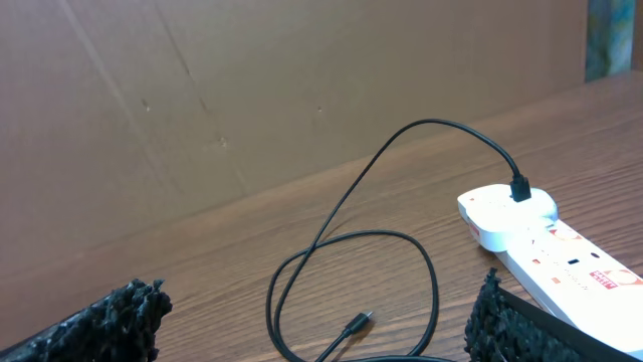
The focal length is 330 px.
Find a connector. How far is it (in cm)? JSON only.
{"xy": [520, 190], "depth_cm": 28.8}
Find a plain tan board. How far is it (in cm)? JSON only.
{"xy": [319, 71], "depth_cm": 56.9}
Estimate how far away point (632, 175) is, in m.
0.350
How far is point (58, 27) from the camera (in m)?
0.530
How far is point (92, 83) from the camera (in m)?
0.568
